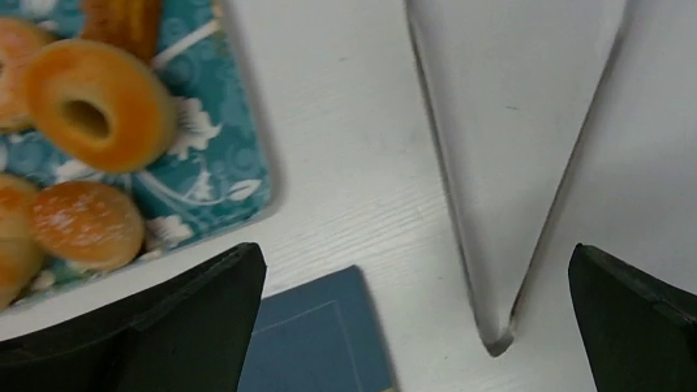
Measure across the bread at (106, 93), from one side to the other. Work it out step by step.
Actual span ≈ 7.7 cm
Edges: (68, 151), (131, 56)
Apparent span = √((131 − 68)² + (151 − 56)²) = 114 px
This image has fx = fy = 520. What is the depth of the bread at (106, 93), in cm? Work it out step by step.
Distance = focal length × actual span / apparent span = 520 × 7.7 / 114 = 35.1 cm
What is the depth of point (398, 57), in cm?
34.6
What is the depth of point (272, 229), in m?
0.35
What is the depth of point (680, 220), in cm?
31.2
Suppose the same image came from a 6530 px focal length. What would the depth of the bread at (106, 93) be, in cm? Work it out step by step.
Distance = focal length × actual span / apparent span = 6530 × 7.7 / 114 = 441.1 cm
